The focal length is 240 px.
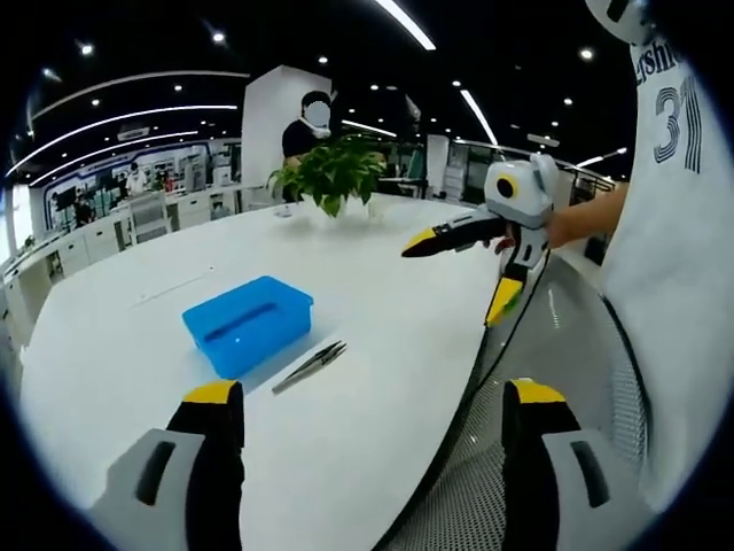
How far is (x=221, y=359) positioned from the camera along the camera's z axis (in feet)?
0.724

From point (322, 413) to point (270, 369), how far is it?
9.4cm

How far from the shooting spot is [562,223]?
0.224m

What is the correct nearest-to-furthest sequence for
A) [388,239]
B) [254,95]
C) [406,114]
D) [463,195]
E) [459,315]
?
[459,315], [388,239], [406,114], [254,95], [463,195]

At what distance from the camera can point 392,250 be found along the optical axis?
2.261 ft

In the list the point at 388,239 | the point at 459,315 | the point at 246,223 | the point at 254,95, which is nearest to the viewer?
the point at 459,315

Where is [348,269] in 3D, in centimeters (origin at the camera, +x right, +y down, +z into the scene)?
(-5.2, -1.8, 55.6)

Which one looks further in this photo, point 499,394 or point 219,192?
point 219,192

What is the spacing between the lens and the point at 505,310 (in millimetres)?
225

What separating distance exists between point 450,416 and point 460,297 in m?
0.280

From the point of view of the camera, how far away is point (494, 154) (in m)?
4.582

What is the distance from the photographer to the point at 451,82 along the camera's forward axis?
9.343ft

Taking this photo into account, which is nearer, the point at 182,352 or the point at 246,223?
the point at 182,352

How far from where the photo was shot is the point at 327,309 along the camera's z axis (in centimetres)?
40.6

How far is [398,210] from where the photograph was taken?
1306mm

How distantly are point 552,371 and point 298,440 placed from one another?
28.0 centimetres

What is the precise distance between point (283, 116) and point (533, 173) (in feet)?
11.642

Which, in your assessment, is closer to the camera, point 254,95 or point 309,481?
point 309,481

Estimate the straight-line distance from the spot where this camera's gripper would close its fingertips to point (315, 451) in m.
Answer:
0.136

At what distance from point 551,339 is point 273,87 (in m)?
3.844

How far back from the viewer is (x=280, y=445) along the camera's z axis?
180 millimetres

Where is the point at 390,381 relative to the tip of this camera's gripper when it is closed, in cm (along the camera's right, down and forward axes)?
(2.0, 6.7, 15.6)

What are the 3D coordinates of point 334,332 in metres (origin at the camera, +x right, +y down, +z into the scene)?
(-0.054, 0.082, 0.352)

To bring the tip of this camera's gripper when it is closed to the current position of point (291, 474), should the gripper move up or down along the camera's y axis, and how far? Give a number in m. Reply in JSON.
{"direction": "down", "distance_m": 0.117}

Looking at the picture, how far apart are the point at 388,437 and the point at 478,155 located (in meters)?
5.979

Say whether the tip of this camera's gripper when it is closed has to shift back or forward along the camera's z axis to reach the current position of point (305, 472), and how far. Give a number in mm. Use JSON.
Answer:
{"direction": "forward", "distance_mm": 43}

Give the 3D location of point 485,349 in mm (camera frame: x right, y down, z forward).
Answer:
(176, 111, 331)
